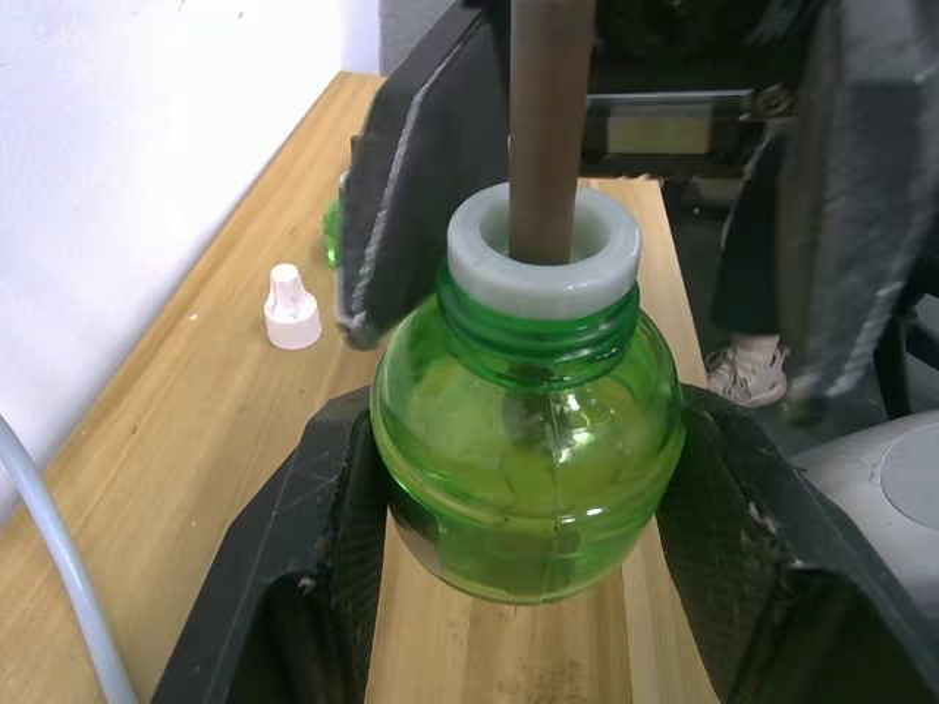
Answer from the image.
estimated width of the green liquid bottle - 4 centimetres
